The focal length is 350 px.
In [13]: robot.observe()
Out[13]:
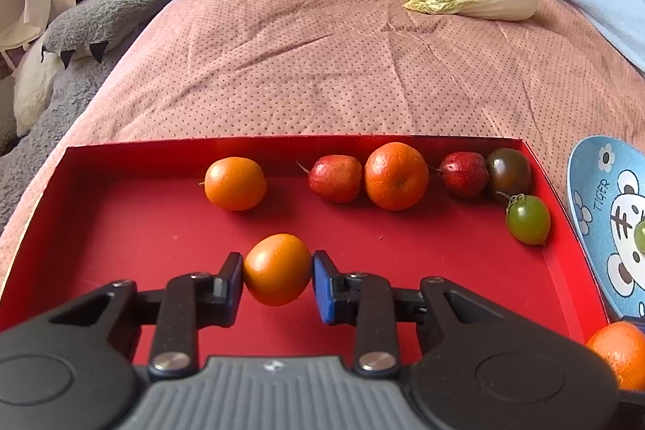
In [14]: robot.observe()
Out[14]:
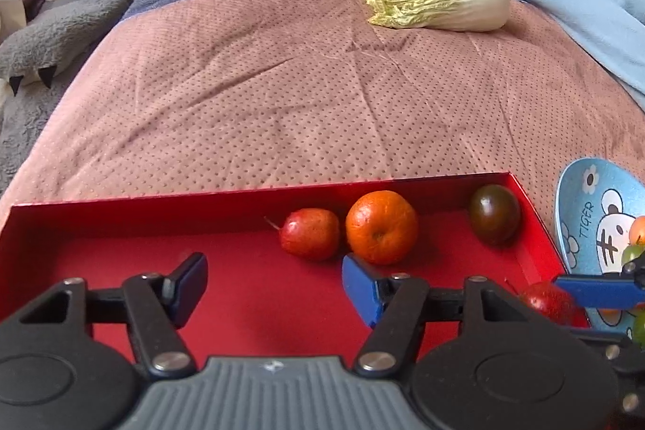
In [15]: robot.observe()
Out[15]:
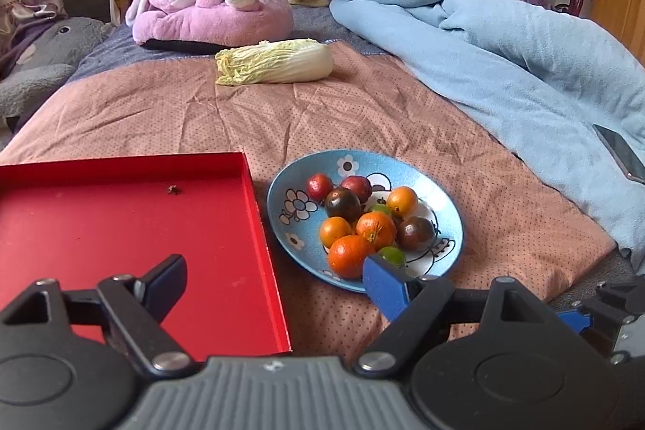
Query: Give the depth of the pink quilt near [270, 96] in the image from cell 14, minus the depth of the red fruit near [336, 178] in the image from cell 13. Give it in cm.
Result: 9 centimetres
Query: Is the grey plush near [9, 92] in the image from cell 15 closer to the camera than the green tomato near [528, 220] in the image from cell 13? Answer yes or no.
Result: No
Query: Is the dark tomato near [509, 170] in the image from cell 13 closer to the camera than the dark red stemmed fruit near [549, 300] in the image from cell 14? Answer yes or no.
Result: No
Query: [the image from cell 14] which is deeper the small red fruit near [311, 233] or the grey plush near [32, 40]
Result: The grey plush
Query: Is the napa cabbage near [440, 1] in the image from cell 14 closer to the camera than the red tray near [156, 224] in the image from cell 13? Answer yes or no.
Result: No
